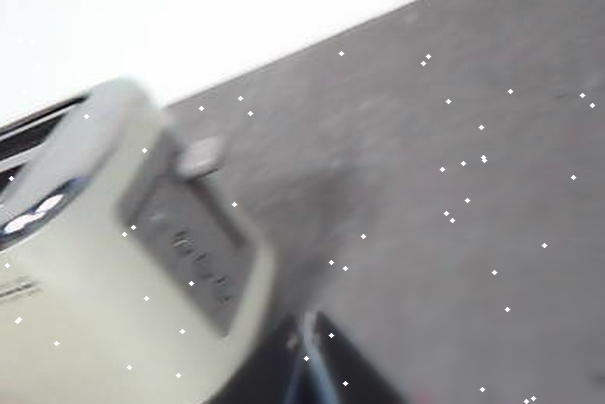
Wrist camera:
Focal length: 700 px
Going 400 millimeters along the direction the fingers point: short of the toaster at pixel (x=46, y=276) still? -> no
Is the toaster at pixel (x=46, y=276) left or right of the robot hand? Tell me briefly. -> To grasp the toaster at pixel (x=46, y=276), the jaws have to slide left.
